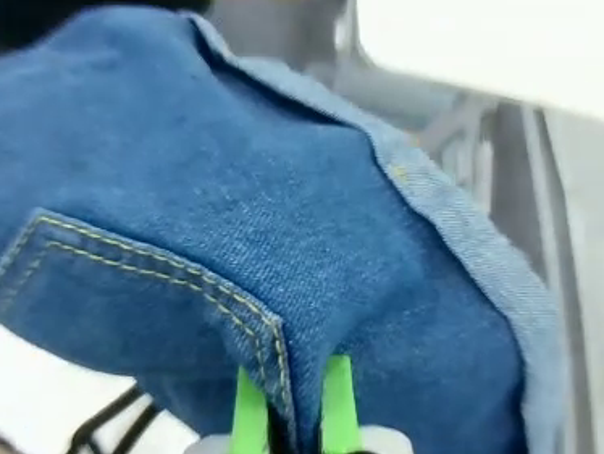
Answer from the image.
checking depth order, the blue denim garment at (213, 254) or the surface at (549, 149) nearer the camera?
The blue denim garment at (213, 254).
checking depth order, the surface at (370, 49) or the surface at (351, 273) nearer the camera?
The surface at (351, 273).
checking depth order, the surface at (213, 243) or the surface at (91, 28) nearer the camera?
The surface at (213, 243).
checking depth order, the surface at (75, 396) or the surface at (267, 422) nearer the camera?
The surface at (267, 422).
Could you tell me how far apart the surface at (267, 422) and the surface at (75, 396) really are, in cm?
~32.0 centimetres.
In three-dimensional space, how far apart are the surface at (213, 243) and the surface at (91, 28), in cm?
~7.4 centimetres.
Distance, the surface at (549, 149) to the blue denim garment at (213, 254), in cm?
~206.1 centimetres.
